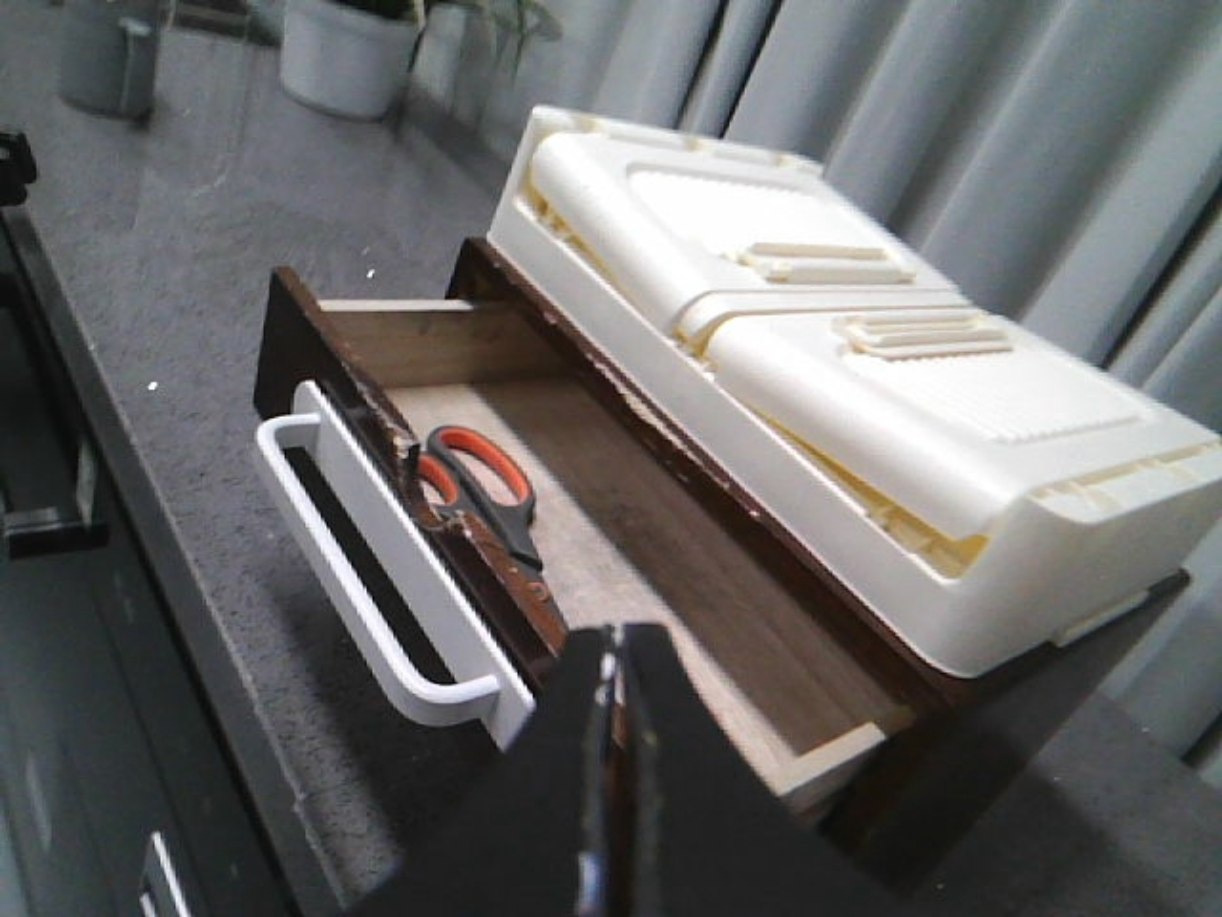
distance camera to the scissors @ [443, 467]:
46 cm.
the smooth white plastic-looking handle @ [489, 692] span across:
4 cm.
